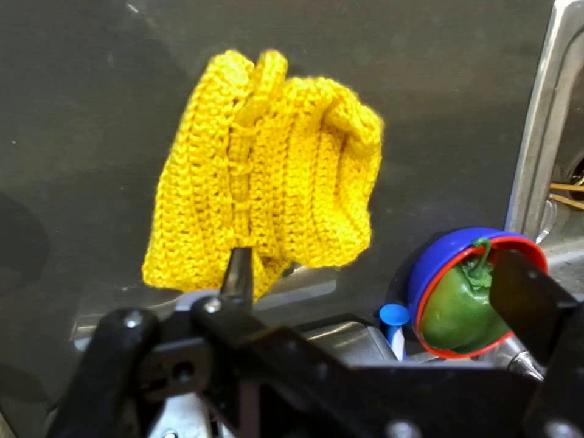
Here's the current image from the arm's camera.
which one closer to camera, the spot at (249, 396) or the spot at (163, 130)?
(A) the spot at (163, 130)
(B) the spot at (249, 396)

B

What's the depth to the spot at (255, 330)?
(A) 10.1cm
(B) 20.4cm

A

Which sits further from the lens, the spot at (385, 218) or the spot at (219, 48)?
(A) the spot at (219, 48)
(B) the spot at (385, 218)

B

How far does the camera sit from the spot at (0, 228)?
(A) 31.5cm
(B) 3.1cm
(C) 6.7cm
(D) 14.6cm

A

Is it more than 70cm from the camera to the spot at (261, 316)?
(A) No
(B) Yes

A

